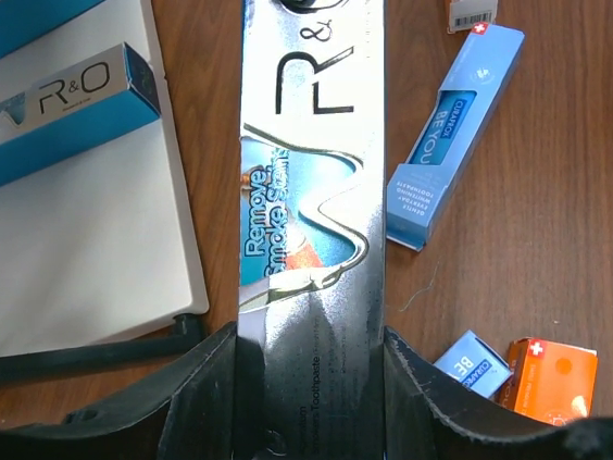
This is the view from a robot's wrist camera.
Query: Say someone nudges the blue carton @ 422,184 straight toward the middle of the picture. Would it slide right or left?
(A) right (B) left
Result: B
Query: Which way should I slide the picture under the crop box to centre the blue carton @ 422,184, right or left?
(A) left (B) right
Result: A
